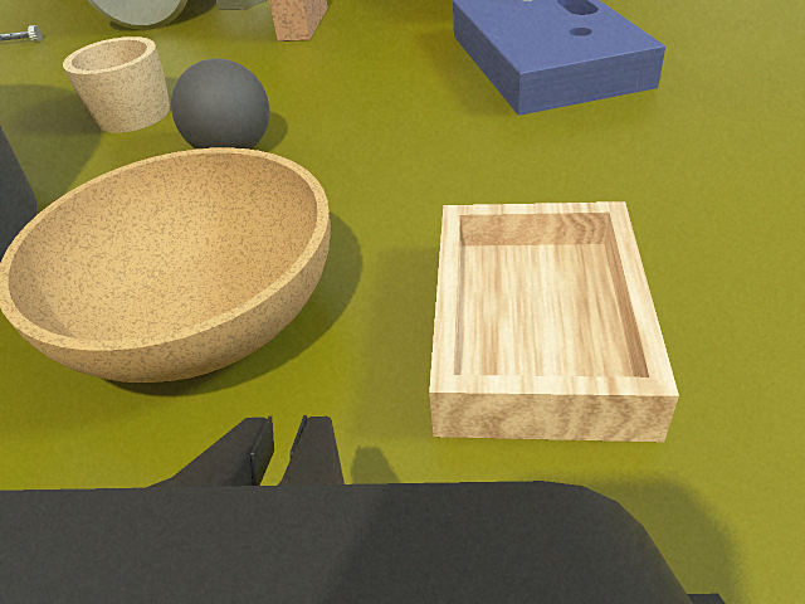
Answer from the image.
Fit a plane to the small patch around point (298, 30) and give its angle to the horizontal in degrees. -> 90
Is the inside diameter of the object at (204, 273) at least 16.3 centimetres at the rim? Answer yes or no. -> no
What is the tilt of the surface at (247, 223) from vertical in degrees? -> 42
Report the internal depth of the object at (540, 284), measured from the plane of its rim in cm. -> 1.2
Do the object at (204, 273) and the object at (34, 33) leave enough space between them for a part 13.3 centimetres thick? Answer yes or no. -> yes
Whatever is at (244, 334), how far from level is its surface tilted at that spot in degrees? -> 78
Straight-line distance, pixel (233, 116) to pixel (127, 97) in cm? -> 7.4
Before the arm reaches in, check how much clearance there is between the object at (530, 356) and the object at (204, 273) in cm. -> 3.2
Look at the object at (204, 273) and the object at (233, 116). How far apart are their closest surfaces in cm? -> 3.8
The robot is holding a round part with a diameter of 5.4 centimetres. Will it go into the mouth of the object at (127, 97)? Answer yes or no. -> no
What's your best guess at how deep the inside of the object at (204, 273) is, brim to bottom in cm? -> 3.1
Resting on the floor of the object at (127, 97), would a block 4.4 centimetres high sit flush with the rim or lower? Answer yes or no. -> no
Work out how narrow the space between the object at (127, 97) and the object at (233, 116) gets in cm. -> 3.3
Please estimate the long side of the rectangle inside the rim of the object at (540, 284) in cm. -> 6.6
